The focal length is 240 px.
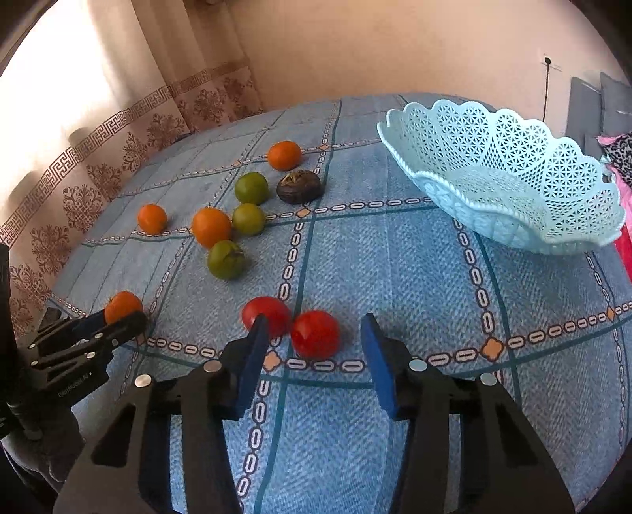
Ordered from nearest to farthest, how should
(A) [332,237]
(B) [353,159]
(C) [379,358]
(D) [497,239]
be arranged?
1. (C) [379,358]
2. (D) [497,239]
3. (A) [332,237]
4. (B) [353,159]

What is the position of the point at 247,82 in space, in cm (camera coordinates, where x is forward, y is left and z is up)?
(91.0, 31.6, 84.9)

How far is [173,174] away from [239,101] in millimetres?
879

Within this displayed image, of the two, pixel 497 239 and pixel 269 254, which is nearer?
pixel 497 239

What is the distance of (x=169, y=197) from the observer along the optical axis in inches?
12.01

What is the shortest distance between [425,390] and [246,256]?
0.545ft

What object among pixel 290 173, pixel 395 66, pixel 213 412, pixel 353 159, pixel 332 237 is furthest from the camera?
pixel 395 66

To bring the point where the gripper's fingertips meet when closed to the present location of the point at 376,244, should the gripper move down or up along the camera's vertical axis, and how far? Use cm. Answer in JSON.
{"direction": "up", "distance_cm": 4.7}

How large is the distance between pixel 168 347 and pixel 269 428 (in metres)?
0.101

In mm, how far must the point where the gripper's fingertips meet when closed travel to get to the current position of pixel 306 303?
27

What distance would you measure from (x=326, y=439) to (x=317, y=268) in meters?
0.110

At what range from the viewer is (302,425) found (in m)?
0.106

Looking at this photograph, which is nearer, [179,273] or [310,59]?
[179,273]

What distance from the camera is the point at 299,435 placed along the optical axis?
102mm

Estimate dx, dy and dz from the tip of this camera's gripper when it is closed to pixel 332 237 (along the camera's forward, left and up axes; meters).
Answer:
(0.055, -0.013, 0.053)

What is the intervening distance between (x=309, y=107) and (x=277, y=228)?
0.385 m

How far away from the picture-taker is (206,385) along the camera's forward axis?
65 millimetres

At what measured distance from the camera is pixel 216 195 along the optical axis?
0.911ft

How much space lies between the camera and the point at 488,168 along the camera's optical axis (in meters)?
0.186

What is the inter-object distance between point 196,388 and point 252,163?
0.301 meters

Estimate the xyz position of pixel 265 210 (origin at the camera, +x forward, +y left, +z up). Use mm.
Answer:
(228, 47, 47)

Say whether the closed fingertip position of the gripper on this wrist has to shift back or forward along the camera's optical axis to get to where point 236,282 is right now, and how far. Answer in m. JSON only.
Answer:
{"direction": "forward", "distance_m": 0.050}

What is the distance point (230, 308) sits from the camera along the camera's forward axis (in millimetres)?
165

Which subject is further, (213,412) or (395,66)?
(395,66)

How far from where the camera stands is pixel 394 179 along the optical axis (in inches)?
8.32

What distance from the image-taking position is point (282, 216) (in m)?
0.217

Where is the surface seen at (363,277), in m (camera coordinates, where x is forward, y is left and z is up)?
(0.155, -0.032, -0.011)
